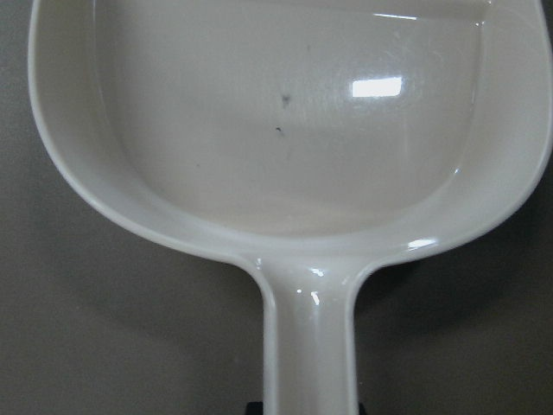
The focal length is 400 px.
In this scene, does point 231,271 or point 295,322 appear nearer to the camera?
point 295,322

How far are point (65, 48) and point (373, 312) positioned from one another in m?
0.192

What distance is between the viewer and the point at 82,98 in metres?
0.188

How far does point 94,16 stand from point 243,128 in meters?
0.095

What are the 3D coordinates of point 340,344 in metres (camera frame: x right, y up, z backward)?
(0.021, -0.046, -0.136)

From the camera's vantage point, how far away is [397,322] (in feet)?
0.654

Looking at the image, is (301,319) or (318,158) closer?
(301,319)

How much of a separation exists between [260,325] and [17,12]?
0.199 meters

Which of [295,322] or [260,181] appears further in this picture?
[260,181]

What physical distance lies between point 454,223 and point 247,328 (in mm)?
108

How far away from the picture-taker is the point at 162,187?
19.6cm

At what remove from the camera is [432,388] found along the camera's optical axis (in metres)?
0.197

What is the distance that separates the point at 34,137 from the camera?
195 millimetres

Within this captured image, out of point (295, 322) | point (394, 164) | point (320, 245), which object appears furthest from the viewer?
point (394, 164)

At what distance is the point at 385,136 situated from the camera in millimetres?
210

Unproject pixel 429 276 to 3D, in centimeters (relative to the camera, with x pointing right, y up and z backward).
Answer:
(7.7, -3.4, -20.4)

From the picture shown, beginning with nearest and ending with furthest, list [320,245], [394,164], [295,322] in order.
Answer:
1. [295,322]
2. [320,245]
3. [394,164]

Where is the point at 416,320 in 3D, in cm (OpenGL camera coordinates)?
(7.0, -5.5, -20.0)

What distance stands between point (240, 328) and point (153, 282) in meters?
0.047

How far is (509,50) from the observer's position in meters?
0.206

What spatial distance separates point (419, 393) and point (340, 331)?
0.291ft

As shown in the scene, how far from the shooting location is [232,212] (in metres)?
0.197

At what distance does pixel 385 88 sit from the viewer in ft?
0.700
